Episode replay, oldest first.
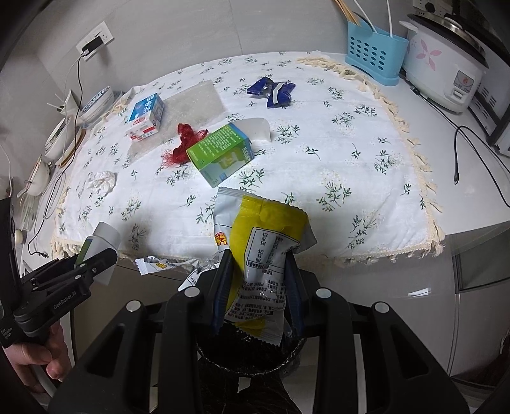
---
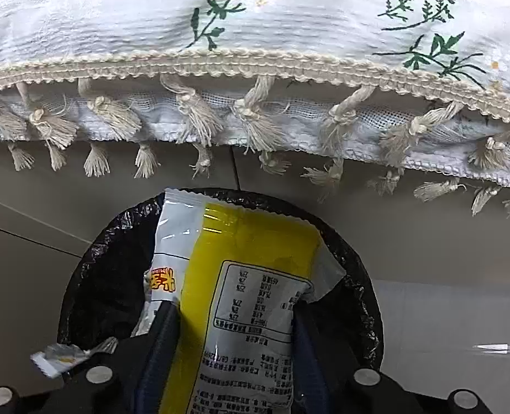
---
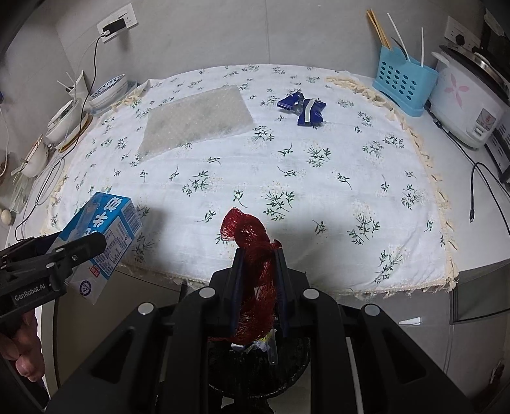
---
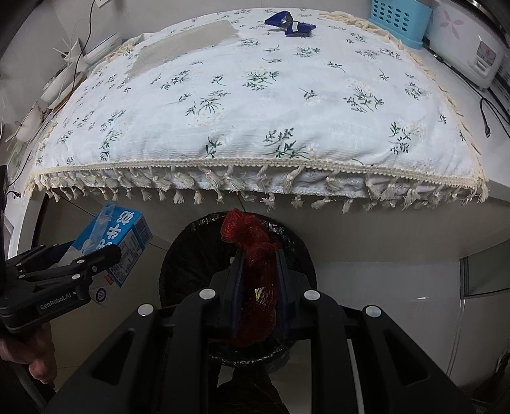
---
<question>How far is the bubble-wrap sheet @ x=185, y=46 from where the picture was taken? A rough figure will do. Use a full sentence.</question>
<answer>From the viewpoint of this photo, the bubble-wrap sheet @ x=185, y=46 is 276 millimeters away.</answer>
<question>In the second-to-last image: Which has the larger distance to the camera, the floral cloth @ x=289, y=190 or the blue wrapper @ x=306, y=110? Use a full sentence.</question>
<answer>Checking the floral cloth @ x=289, y=190 against the blue wrapper @ x=306, y=110, the farther from the camera turns out to be the blue wrapper.</answer>
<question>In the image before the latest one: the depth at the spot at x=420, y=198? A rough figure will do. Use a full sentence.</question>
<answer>The estimated depth of the spot at x=420, y=198 from the camera is 226 millimeters.</answer>
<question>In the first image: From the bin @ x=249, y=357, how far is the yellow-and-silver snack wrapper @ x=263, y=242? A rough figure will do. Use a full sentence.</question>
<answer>distance from the bin @ x=249, y=357 to the yellow-and-silver snack wrapper @ x=263, y=242 is roughly 422 millimeters</answer>
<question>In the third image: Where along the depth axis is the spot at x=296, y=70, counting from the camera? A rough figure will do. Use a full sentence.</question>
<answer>Along the camera's viewing axis, the spot at x=296, y=70 is 446 millimeters out.</answer>
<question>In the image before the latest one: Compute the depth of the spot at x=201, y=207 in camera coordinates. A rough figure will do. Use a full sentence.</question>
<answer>The spot at x=201, y=207 sits 258 millimeters from the camera.</answer>
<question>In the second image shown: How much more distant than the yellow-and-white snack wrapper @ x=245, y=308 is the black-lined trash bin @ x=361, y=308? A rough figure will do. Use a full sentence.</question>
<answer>The black-lined trash bin @ x=361, y=308 sits deeper in the scene than the yellow-and-white snack wrapper @ x=245, y=308, by 148 millimeters.</answer>
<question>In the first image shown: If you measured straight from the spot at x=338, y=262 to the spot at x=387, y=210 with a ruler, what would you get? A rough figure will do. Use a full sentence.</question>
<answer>The segment joining the spot at x=338, y=262 and the spot at x=387, y=210 has a length of 93 millimeters.</answer>
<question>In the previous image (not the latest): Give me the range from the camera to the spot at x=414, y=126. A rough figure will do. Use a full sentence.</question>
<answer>The spot at x=414, y=126 sits 314 millimeters from the camera.</answer>
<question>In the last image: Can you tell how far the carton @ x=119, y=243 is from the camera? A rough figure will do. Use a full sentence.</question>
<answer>Seen from the camera, the carton @ x=119, y=243 lies at a depth of 160 millimeters.</answer>
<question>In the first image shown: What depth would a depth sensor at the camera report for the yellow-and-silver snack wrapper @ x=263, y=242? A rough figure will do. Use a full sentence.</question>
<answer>In camera coordinates, the yellow-and-silver snack wrapper @ x=263, y=242 has a depth of 110 millimeters.</answer>
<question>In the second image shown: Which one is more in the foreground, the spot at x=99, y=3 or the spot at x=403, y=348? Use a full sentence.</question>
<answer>Comparing the spot at x=99, y=3 and the spot at x=403, y=348, the smaller distance from the camera belongs to the spot at x=99, y=3.</answer>
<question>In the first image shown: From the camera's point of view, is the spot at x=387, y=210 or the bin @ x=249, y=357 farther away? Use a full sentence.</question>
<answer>Measured from the camera, the farther of the bin @ x=249, y=357 and the spot at x=387, y=210 is the bin @ x=249, y=357.</answer>
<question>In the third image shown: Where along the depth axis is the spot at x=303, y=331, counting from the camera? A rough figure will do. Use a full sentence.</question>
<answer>From where the picture was taken, the spot at x=303, y=331 is about 62 millimeters away.</answer>
